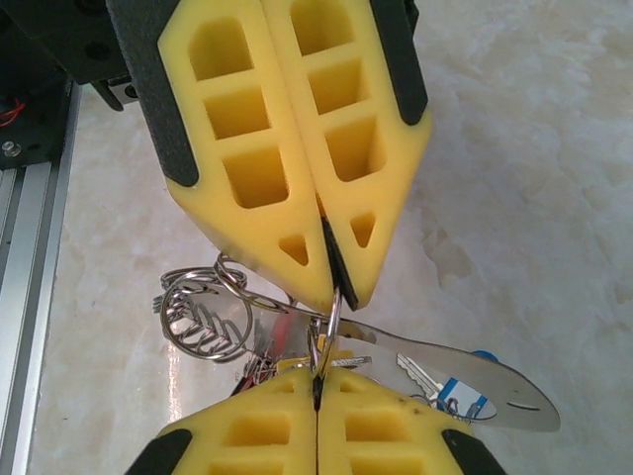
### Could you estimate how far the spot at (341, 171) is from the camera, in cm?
About 8.4 cm

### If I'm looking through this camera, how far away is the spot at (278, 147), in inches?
About 2.8 in

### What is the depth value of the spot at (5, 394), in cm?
About 24.3 cm

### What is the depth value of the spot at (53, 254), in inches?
About 11.4 in

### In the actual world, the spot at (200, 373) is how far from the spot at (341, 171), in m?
About 0.201 m

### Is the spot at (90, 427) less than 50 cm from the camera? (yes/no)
Yes

